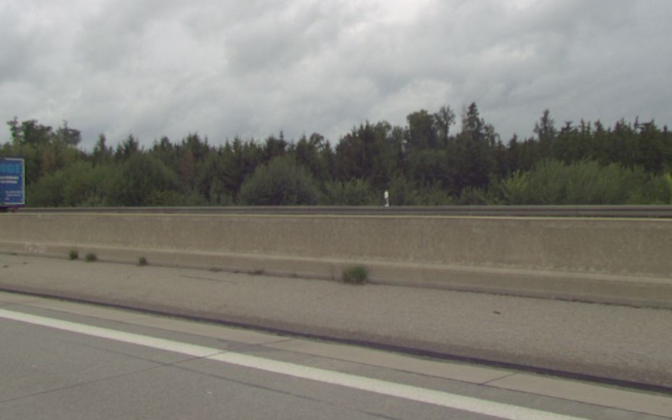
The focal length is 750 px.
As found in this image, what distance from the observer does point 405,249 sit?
9917 mm

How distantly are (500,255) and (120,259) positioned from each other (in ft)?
25.2

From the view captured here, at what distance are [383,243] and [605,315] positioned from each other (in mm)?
3257

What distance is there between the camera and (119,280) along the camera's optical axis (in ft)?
40.4

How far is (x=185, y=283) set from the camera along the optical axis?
1148cm

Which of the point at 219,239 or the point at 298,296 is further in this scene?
the point at 219,239

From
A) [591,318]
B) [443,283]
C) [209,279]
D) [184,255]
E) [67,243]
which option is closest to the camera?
[591,318]

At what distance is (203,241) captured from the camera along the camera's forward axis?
1250 cm

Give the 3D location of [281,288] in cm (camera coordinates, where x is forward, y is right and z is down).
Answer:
(1055, -77, 106)

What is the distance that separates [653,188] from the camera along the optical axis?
5212cm

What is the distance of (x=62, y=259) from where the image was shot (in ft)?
49.5

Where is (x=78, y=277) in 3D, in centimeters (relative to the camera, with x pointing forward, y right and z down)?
(1297, -448, 113)

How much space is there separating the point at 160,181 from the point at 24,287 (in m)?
66.9

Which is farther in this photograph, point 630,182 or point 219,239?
point 630,182

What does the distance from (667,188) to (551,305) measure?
45.6 metres

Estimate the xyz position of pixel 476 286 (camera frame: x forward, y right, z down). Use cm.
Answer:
(915, 169, 89)

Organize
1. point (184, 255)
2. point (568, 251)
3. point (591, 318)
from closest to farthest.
point (591, 318) < point (568, 251) < point (184, 255)

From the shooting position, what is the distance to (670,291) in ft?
25.4

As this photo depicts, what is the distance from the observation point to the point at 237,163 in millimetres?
79626

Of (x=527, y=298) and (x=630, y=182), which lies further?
(x=630, y=182)

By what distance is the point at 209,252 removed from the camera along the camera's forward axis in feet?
40.5

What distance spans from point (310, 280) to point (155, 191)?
2774 inches

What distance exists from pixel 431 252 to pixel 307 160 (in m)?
66.5
